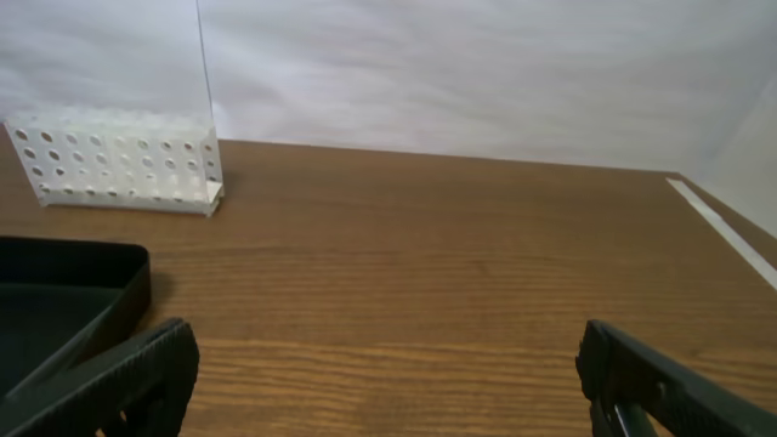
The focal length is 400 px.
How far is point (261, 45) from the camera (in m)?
0.538
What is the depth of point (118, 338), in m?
0.274
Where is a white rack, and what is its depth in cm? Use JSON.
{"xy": [109, 158], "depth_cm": 40.1}
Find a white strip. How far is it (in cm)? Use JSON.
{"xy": [750, 255], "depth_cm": 48.9}
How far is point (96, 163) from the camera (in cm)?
40.4
